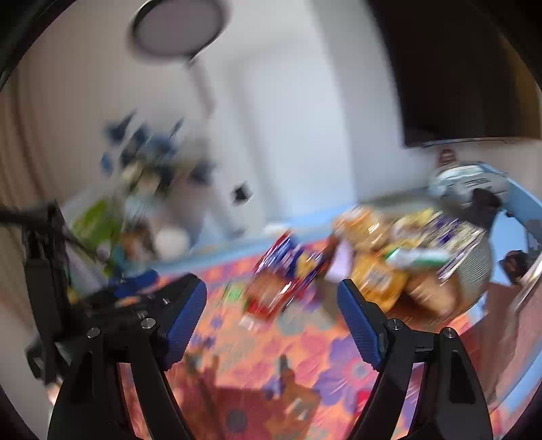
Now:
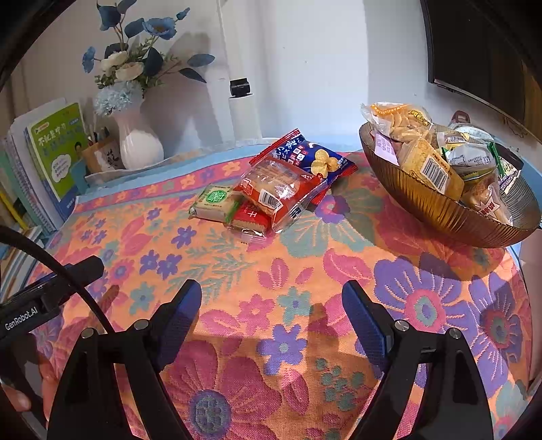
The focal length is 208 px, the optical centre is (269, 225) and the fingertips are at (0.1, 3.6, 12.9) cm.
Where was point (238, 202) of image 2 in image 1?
[248, 300]
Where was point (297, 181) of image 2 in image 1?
[285, 284]
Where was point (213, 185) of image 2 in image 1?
[232, 283]
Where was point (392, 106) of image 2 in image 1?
[356, 217]
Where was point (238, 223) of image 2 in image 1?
[250, 315]
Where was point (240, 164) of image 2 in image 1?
[248, 265]
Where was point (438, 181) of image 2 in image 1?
[380, 283]
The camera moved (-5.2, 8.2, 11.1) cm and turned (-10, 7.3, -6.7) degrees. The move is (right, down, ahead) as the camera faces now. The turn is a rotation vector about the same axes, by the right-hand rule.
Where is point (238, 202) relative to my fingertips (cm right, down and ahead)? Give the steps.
Same point in image 1: (248, 300)
Lens distortion: too large to triangulate
Depth by eye ≈ 22.4 cm
Right of the camera = (x - centre x) × depth / focal length = (238 - 269) × 22.4 / 208 = -3.3 cm
Down from the camera = (y - centre y) × depth / focal length = (202 - 225) × 22.4 / 208 = -2.5 cm
Offset = (right, down, depth) - fingertips = (-3.3, -2.5, 22.4) - (0.1, 3.6, 12.9) = (-3.4, -6.1, 9.5) cm
Is that point where the fingertips would close? no
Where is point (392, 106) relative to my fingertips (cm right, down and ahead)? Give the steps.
Same point in image 1: (356, 217)
Lens distortion: too large to triangulate
Depth by eye ≈ 16.2 cm
Right of the camera ≈ 12.9 cm
Down from the camera ≈ -12.5 cm
Offset = (right, down, depth) - fingertips = (12.9, -12.5, 16.2) - (0.1, 3.6, 12.9) = (12.8, -16.1, 3.3) cm
Is that point where the fingertips would close? no
